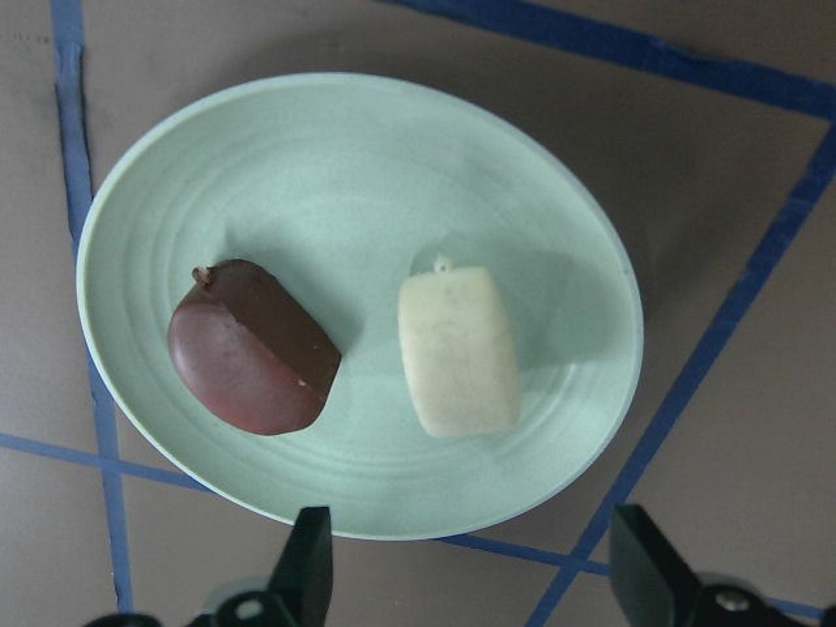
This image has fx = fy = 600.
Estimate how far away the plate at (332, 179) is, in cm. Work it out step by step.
Physical size ≈ 19.1 cm
Opposite edges: (82, 239), (638, 371)
Size in pixels = sqrt((638 - 82)^2 + (371 - 239)^2) = 571 px
Depth = focal length * physical size / size in pixels = 600 * 19.1 / 571 = 20.1 cm
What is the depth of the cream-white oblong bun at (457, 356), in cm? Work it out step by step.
Physical size ≈ 6.3 cm
Opposite edges: (444, 258), (469, 434)
Size in pixels = sqrt((469 - 444)^2 + (434 - 258)^2) = 178 px
Depth = focal length * physical size / size in pixels = 600 * 6.3 / 178 = 21.2 cm
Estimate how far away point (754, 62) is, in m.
0.175
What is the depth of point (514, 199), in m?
0.201
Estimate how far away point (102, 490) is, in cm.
31.2
